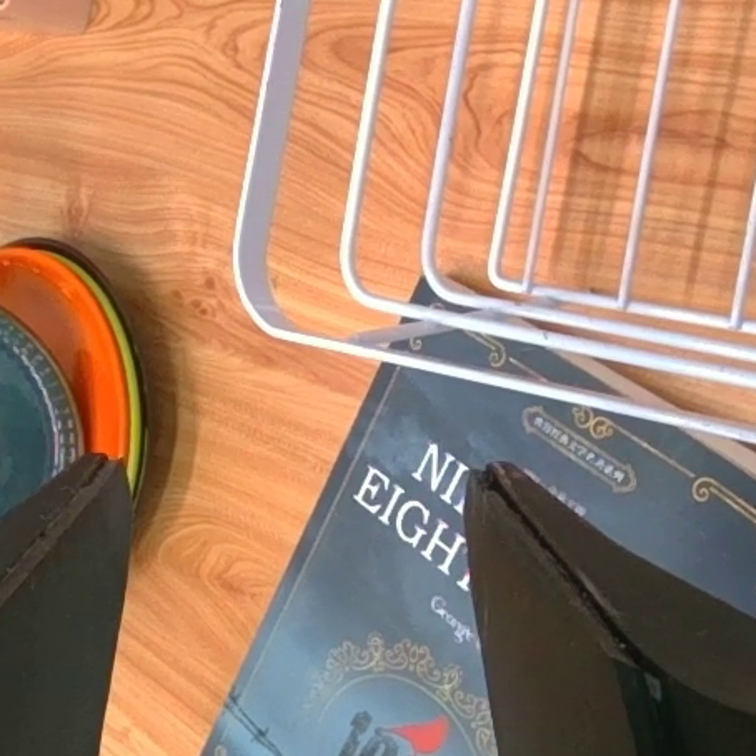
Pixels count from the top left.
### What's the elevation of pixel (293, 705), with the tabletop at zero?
Approximately 1.7 centimetres

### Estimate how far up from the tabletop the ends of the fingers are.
Approximately 18.9 centimetres

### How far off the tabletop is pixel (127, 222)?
Approximately 0.0 centimetres

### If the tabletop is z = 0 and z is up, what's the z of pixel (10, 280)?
Approximately 2.7 centimetres

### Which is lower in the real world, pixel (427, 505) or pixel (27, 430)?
Pixel (427, 505)

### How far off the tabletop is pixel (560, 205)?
Approximately 0.0 centimetres

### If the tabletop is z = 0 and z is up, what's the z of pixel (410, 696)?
Approximately 1.9 centimetres

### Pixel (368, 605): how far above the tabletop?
Approximately 1.7 centimetres

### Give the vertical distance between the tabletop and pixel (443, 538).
Approximately 1.8 centimetres

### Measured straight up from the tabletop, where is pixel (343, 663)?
Approximately 1.8 centimetres

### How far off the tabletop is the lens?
Approximately 30.3 centimetres

